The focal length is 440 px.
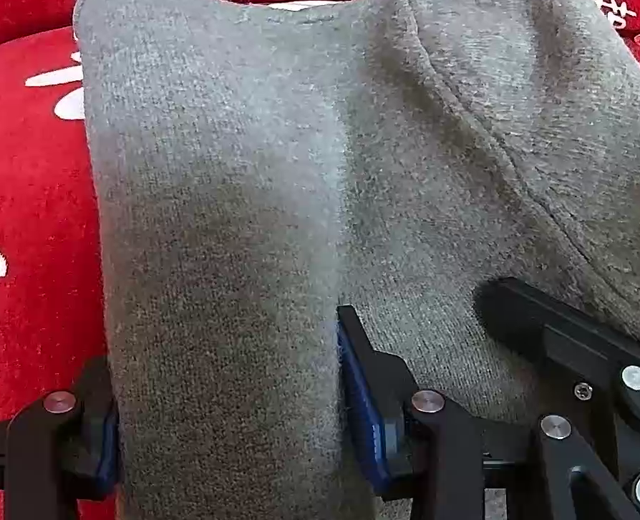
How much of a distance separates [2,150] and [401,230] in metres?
0.288

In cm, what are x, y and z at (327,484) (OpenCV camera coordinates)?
(0.3, 4.9, 8.7)

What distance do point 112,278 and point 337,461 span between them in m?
0.065

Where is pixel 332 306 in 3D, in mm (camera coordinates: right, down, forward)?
(3, 12, 112)

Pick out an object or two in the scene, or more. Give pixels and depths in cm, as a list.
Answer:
- grey knitted sock (240, 172): 10.8 cm

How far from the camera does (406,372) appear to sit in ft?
0.309

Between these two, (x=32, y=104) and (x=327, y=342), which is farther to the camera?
(x=32, y=104)

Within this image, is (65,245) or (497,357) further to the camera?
(65,245)

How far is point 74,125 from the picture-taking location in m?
0.272

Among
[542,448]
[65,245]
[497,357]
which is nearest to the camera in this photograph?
[542,448]

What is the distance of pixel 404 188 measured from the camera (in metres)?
0.134

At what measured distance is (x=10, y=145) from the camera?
25.4 centimetres

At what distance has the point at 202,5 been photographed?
14.2 cm

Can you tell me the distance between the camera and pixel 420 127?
13.8 cm

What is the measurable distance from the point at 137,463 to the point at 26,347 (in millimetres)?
156

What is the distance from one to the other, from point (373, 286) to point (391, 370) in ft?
0.111

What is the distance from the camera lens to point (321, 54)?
0.156 meters

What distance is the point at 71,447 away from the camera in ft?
0.219
